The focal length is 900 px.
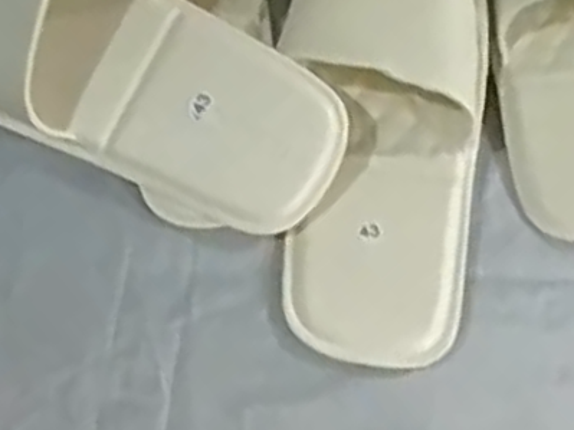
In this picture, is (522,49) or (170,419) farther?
(522,49)

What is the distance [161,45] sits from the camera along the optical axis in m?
0.471

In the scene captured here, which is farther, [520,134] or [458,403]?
[520,134]

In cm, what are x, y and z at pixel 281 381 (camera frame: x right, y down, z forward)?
(-0.4, 7.9, 44.1)

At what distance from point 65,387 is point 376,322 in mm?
153

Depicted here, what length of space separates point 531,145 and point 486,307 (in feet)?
0.344

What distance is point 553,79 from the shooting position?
532 millimetres

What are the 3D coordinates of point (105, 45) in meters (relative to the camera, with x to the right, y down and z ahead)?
(-0.098, -0.091, 0.474)

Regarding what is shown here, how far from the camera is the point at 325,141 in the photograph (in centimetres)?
46.2

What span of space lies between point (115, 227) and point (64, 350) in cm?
6.9

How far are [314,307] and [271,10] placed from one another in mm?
185

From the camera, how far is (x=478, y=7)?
0.519 metres

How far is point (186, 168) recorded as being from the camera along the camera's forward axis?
46.8 cm

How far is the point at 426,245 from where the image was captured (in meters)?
0.474

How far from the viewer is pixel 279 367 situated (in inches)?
17.48

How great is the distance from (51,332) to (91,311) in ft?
0.073

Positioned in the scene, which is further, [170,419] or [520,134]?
[520,134]

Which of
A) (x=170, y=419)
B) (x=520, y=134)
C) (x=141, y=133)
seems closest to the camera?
(x=170, y=419)

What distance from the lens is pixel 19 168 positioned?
0.467 metres

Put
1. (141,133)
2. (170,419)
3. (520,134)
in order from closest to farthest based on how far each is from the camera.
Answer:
(170,419) < (141,133) < (520,134)

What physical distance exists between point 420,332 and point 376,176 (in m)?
0.087

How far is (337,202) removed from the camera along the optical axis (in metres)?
0.481

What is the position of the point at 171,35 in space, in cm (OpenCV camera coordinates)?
(-6.1, -9.5, 47.0)
